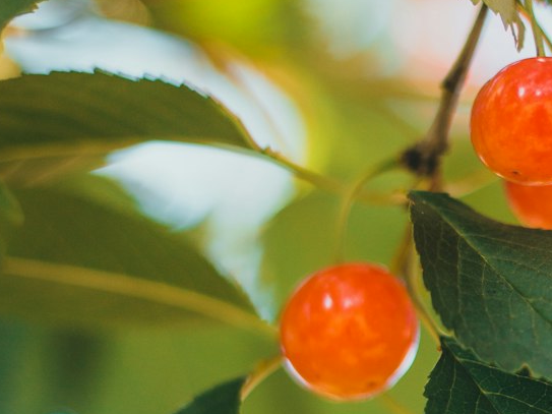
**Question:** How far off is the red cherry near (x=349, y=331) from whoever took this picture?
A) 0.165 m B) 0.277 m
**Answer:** A

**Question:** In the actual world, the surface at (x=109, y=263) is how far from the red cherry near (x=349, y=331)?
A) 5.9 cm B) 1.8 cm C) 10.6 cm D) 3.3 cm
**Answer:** A

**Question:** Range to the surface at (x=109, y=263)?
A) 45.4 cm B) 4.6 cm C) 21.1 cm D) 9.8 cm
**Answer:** C

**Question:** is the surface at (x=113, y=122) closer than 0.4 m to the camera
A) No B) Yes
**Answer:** B

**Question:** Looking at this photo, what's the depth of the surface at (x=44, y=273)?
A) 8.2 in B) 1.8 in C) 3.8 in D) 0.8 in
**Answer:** A

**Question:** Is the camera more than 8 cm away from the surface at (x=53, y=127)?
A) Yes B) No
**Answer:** A

